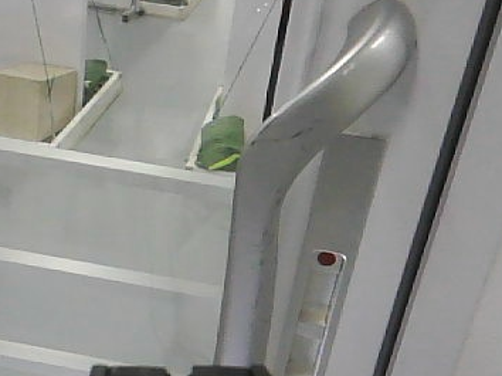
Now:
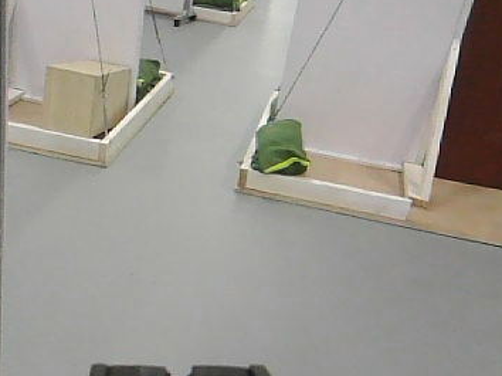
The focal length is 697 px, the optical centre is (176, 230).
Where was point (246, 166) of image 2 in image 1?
[191, 164]
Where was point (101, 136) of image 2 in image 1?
[49, 140]
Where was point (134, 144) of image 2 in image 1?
[82, 145]
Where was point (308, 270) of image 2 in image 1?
hidden
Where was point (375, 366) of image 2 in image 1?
hidden
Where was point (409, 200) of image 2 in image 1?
hidden
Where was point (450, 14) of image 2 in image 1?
hidden
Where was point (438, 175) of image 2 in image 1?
hidden
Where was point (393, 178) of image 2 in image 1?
hidden
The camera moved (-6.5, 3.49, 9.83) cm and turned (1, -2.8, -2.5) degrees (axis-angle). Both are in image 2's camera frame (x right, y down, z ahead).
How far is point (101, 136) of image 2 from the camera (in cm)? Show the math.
Match in image 1: (49, 140)
Lens distortion: small
Without the rotation = (49, 140) rotated by (-1, 2.8, 2.5) degrees = (88, 148)
Shift in x = 88 - 101 = -13 px
Pixels from centre = 88 - 176 = -88 px
Depth = (focal length * move right - pixels from centre * move ahead) / shift = (697 * (-6.5) - (-88) * 9.83) / (-13) = (-4530.5 - (-865.04)) / (-13) = -3665.46 / (-13) = 282.0 cm
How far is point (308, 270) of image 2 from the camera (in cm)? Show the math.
Match in image 1: hidden, so can't triangulate
Estimated depth: about 216.6 cm
